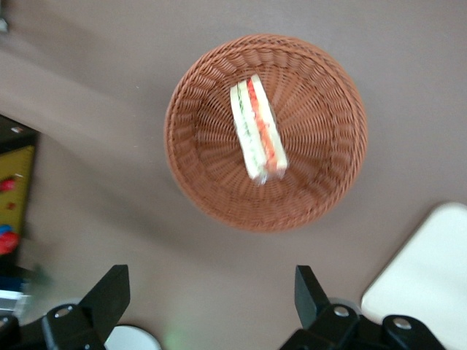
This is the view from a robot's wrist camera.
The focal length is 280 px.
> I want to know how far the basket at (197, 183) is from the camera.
It's roughly 0.469 metres from the lens.
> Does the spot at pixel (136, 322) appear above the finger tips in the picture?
No.
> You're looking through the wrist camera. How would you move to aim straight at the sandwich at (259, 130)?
0.044 metres right and 0.080 metres up to line up with the sandwich at (259, 130).
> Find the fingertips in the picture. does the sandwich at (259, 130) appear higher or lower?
In the picture, the sandwich at (259, 130) appears higher than the fingertips.
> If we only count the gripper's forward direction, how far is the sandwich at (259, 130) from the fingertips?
The sandwich at (259, 130): 0.218 metres.
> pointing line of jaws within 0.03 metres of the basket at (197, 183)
No
